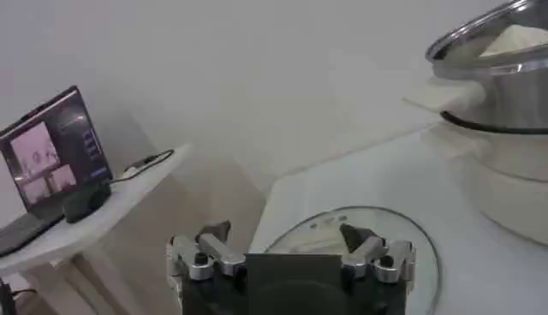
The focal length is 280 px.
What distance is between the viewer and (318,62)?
2.171 feet

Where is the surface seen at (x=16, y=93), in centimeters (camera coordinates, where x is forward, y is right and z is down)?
(88.2, -80.1, -20.1)

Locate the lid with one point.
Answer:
[396, 236]

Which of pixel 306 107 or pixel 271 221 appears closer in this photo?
pixel 271 221

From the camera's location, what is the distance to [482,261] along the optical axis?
32.4 cm

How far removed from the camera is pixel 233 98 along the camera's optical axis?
745mm

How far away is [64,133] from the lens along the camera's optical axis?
2.379ft

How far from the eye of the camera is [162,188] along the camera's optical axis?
3.013ft

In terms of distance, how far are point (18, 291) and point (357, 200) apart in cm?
108.1

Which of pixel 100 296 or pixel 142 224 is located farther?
pixel 100 296

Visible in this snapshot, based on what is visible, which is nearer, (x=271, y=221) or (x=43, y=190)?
(x=271, y=221)

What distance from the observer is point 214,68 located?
0.721 metres

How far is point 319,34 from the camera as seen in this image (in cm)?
63.7

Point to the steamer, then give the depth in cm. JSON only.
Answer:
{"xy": [497, 77], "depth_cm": 24.2}

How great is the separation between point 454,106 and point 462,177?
0.811 ft

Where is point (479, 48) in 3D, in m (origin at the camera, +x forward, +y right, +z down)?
(0.393, 0.290, -0.154)

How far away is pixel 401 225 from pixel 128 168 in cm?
63.6

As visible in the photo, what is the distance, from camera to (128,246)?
1065 millimetres

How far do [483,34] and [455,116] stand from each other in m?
0.165
